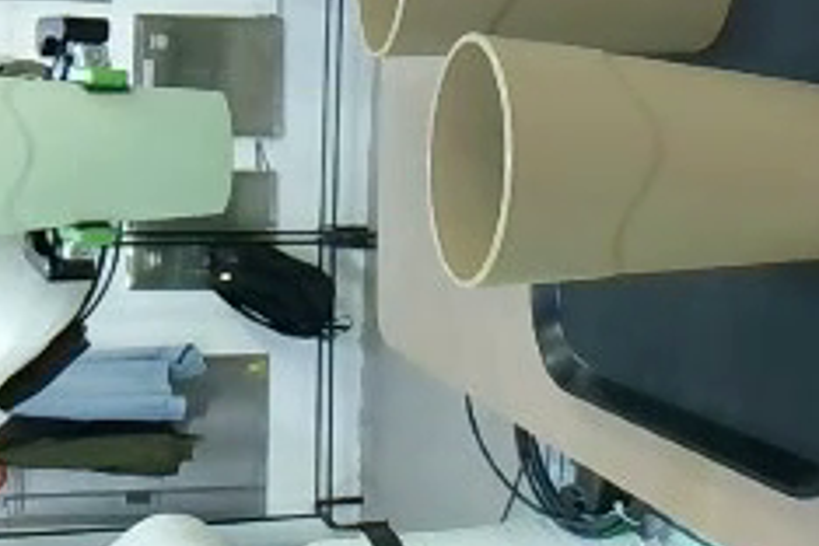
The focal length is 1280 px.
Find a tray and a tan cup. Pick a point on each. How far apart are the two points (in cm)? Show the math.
Tray: pixel (761, 369), depth ≈ 54.4 cm
Tan cup: pixel (582, 166), depth ≈ 39.8 cm
Offset in the image plane ≈ 11.6 cm
Depth offset = 54.4 - 39.8 = 14.6 cm
Total distance = √(offset in the image plane² + depth offset²) = √(11.6² + 14.6²) = 18.6 cm
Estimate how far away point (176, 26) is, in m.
4.04
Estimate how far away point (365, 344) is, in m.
4.29
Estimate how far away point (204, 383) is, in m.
4.13
